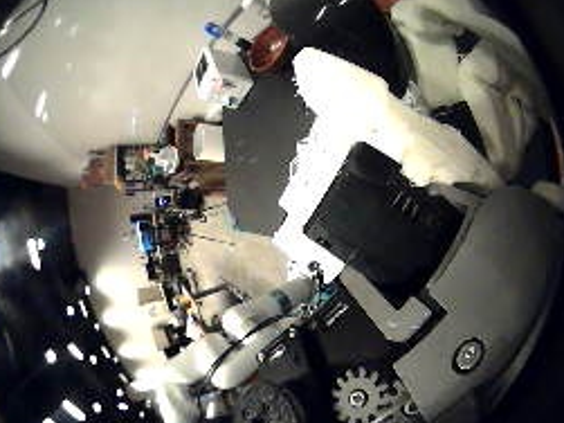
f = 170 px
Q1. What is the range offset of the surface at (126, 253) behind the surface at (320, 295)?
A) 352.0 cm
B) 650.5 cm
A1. A

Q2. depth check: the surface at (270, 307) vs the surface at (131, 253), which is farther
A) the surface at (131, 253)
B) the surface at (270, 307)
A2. A

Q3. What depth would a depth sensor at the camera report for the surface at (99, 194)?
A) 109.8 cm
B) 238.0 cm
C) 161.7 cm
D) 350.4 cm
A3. D

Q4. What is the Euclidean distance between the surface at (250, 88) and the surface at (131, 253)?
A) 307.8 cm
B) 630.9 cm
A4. B

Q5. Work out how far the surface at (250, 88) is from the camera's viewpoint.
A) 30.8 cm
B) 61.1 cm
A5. B

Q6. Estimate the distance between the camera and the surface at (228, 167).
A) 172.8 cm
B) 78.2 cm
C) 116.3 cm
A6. B

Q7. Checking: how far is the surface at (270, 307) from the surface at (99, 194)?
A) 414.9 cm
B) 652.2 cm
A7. B

